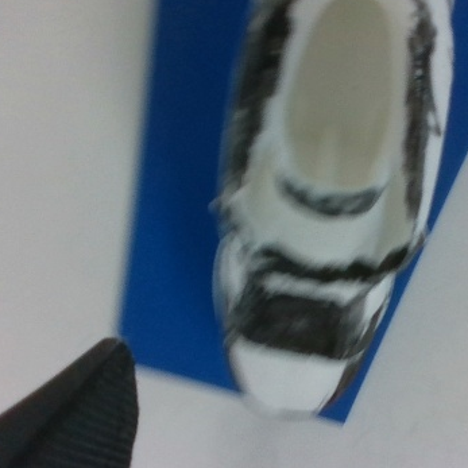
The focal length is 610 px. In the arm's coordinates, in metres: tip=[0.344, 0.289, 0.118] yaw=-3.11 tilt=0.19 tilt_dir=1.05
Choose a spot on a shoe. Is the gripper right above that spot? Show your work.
Shoe: at (305, 294)
Spot straight below the gripper: (322, 264)
Error right in the picture ≈ -0.004 m
Error up in the picture ≈ -0.010 m
Picture right, in the arm's axes = (cos(yaw), sin(yaw)) = (cos(-3.11), sin(-3.11)) = (-1.000, -0.032)
Picture up, in the arm's axes = (-sin(yaw), cos(yaw)) = (0.032, -1.000)
Move = error right * picture right + error up * picture up = -0.004 * (-1.000, -0.032) + (-0.010) * (0.032, -1.000) = (0.004, 0.010) m
Target = tip + move = (0.344, 0.289) + (0.004, 0.010) = (0.348, 0.299) m
Length of the move = sqrt(0.004^2 + 0.010^2) = 0.011 m
Lined up (within 0.02 m)? 0.011 < 0.02, so yes
